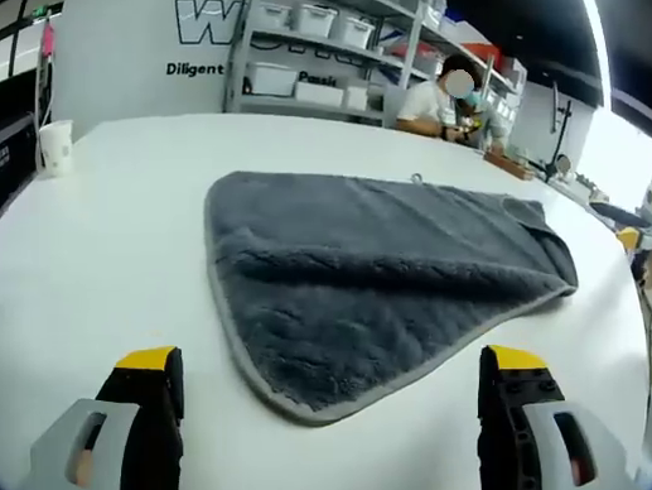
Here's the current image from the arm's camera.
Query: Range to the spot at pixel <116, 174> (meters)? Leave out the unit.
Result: 0.293
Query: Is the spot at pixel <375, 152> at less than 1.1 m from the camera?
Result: Yes.
